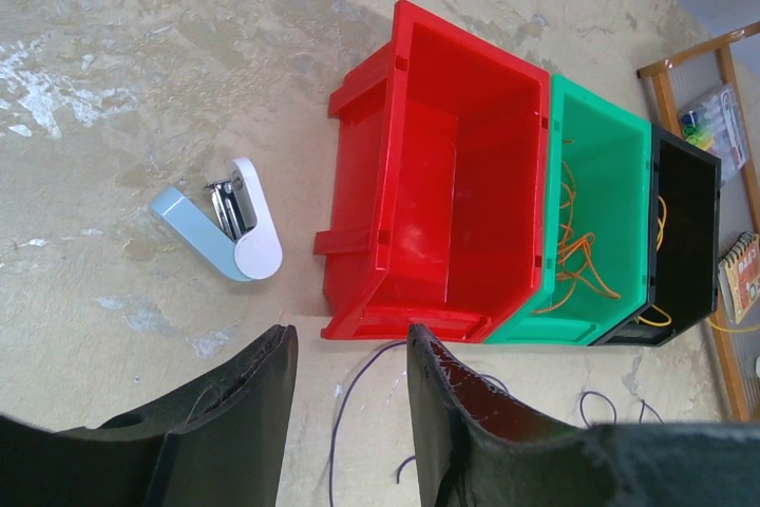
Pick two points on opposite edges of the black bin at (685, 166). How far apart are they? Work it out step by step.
Actual size ≈ 18.2 cm
Edges: (649, 345), (703, 151)
Size in the image = √((703 - 649)² + (345 - 151)²) = 201 px
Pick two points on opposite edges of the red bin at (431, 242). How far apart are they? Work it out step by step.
Actual size ≈ 13.0 cm
Edges: (337, 168), (544, 177)
Size in the image = √((544 - 337)² + (177 - 168)²) = 207 px
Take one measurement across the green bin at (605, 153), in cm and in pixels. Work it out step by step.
Actual size ≈ 18.3 cm
Edges: (560, 344), (619, 108)
Size in the image = √((619 - 560)² + (344 - 108)²) = 243 px
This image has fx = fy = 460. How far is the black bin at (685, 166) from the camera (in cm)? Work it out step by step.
Depth = focal length · actual size / size in the image = 460 · 18.2 / 201 = 41.7 cm
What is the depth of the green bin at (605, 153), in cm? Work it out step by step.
Depth = focal length · actual size / size in the image = 460 · 18.3 / 243 = 34.6 cm
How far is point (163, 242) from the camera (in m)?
0.241
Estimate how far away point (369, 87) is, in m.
0.246
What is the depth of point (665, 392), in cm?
50.3
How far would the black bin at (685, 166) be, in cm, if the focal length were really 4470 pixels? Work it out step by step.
Depth = focal length · actual size / size in the image = 4470 · 18.2 / 201 = 404.7 cm
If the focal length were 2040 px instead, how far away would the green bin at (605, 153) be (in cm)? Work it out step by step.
Depth = focal length · actual size / size in the image = 2040 · 18.3 / 243 = 153.6 cm
